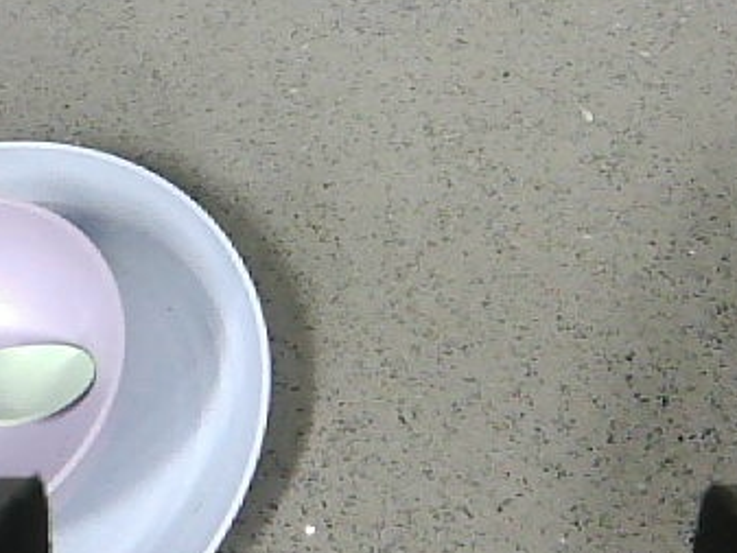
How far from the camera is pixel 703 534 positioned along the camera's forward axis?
0.107 m

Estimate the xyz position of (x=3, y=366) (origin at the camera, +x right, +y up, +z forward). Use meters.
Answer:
(-0.138, -0.034, 0.412)

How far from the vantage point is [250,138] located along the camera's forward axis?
1.565 feet

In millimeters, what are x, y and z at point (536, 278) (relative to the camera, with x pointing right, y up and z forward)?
(67, -1, 430)

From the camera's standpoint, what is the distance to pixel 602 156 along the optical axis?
457 mm

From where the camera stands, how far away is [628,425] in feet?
1.298

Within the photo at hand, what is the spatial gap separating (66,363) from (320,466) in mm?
104

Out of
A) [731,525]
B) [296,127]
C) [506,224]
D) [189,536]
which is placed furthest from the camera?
[296,127]

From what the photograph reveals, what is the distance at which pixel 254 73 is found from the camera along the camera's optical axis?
49.6cm

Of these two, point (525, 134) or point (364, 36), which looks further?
point (364, 36)

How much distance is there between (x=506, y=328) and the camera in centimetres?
42.0

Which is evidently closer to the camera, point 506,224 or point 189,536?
point 189,536

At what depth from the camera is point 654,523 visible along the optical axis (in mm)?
376

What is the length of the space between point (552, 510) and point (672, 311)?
9.5 centimetres

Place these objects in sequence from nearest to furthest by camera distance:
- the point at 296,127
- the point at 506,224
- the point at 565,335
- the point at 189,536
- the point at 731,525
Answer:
the point at 731,525 < the point at 189,536 < the point at 565,335 < the point at 506,224 < the point at 296,127

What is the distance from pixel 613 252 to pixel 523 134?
0.069 m

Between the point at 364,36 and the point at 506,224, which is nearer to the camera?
the point at 506,224

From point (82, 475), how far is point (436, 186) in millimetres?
185

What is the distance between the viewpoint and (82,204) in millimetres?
446

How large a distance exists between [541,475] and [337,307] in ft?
0.343

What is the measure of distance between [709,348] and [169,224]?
0.707 ft

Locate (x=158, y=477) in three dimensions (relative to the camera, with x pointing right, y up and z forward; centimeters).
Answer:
(-7.6, -7.3, 39.1)

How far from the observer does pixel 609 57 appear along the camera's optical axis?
0.484 metres
